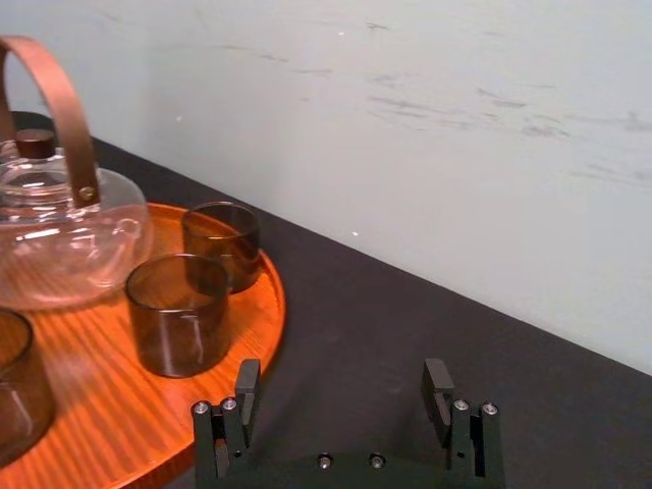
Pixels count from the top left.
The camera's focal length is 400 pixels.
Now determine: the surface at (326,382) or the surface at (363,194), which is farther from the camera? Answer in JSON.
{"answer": "surface at (363,194)"}

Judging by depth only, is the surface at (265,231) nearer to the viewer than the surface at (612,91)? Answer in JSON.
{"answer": false}

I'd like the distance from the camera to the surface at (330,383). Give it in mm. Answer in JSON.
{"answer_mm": 290}

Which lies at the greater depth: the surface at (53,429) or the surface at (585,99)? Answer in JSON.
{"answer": "surface at (585,99)"}

